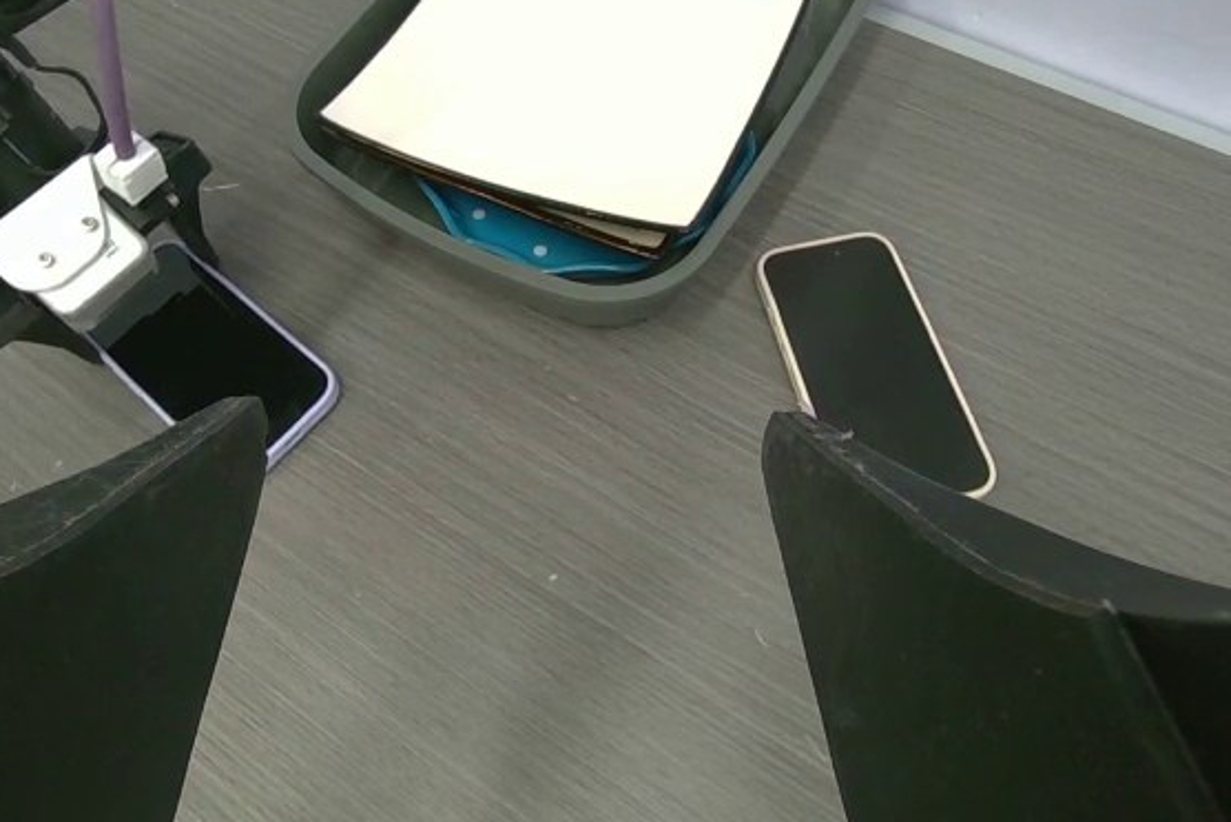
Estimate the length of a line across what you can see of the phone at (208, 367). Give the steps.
Physical size ≈ 7.5 cm
Endpoints: (164, 420), (259, 309)
Size in pixels = sqrt((259 - 164)^2 + (420 - 309)^2) = 146 px
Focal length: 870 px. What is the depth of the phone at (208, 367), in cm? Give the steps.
Distance = focal length * physical size / size in pixels = 870 * 7.5 / 146 = 44.7 cm
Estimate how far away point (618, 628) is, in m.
0.388
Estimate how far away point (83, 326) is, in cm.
32.9
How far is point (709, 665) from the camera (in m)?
0.377
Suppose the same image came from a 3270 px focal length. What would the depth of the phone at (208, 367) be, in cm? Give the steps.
Distance = focal length * physical size / size in pixels = 3270 * 7.5 / 146 = 168.0 cm
